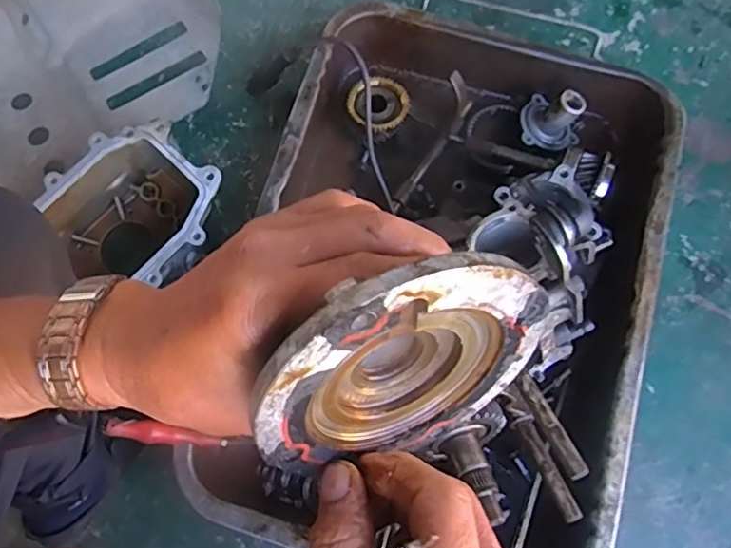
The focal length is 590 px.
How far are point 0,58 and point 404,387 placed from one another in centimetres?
83.3

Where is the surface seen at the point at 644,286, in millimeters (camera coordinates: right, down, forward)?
(293, 13, 673)

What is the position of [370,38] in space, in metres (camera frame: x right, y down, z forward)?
(0.002, -0.299, 0.756)

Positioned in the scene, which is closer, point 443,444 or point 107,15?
point 443,444

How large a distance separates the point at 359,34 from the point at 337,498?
65.0cm

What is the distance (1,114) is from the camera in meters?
0.77

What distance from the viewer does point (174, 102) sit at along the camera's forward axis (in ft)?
2.53

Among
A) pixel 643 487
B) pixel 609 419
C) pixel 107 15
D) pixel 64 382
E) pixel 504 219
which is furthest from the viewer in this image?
pixel 107 15

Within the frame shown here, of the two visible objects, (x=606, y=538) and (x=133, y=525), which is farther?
(x=133, y=525)

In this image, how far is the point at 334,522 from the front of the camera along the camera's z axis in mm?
217

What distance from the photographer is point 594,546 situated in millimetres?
596

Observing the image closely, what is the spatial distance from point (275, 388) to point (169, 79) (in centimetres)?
72.2

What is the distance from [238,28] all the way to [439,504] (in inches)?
31.36

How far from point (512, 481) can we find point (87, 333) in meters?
0.58

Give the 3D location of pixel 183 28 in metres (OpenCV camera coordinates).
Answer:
(-0.258, -0.345, 0.809)

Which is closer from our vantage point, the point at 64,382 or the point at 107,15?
the point at 64,382

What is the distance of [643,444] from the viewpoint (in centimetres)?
73.3

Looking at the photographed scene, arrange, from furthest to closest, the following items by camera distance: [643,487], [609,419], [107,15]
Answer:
1. [107,15]
2. [643,487]
3. [609,419]

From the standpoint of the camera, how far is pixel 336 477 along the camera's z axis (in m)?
0.23

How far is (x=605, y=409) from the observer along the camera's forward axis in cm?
64.1

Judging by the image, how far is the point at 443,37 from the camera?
76.0 cm

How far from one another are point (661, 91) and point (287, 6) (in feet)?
1.65

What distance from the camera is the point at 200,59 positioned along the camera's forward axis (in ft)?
2.60
